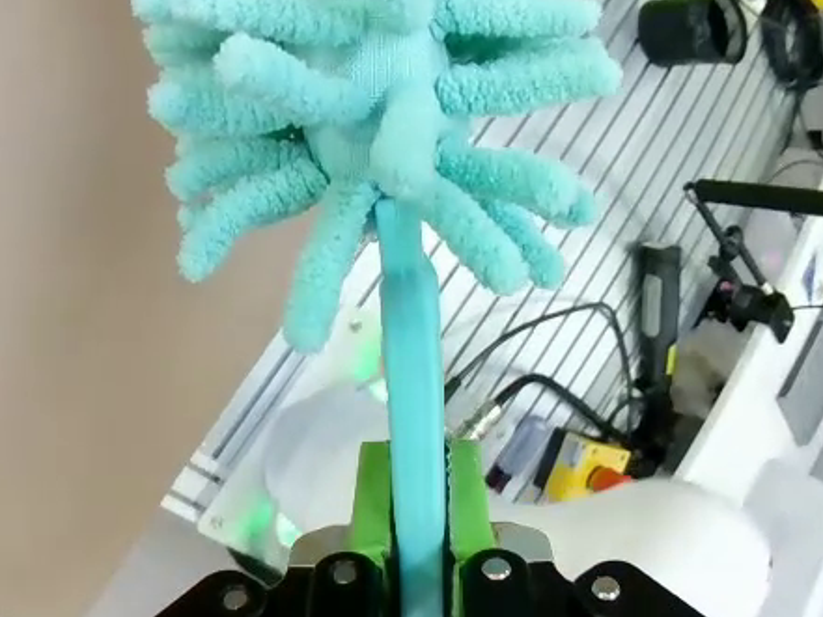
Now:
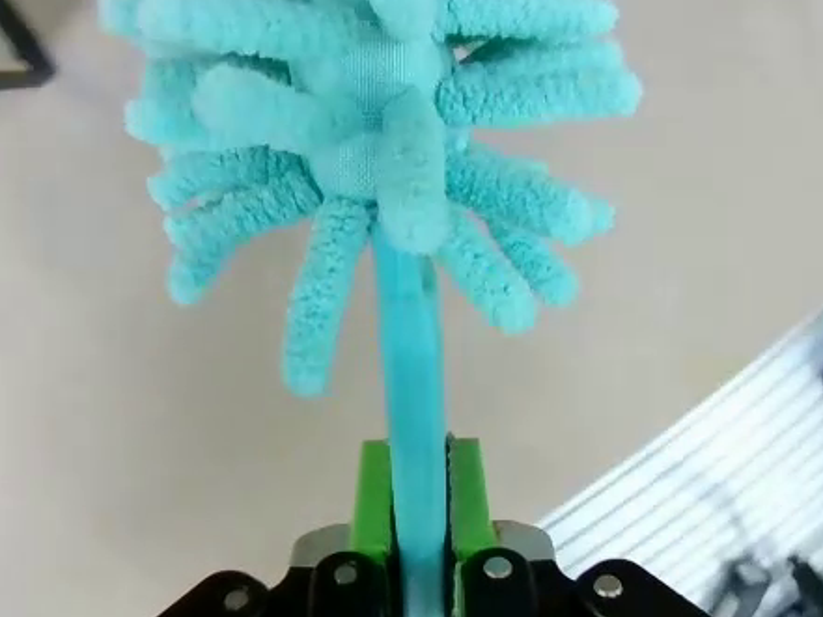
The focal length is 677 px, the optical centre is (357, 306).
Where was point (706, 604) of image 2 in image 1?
[630, 293]
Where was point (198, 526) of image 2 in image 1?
[128, 160]
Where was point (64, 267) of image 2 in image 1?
out of view
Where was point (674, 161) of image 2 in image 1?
out of view
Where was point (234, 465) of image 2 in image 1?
[152, 73]
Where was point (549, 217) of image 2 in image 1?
moved
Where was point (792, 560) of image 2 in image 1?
[686, 182]
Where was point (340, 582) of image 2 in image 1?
on the gripper
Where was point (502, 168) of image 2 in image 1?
moved
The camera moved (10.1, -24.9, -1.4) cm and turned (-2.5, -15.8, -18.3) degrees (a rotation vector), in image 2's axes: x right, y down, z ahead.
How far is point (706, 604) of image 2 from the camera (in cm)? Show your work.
Same point in image 1: (630, 293)
Lens distortion: too large to triangulate
Estimated depth ≈ 63.8 cm
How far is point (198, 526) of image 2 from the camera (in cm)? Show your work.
Same point in image 1: (128, 160)
Lens distortion: too large to triangulate
Estimated depth ≈ 38.4 cm
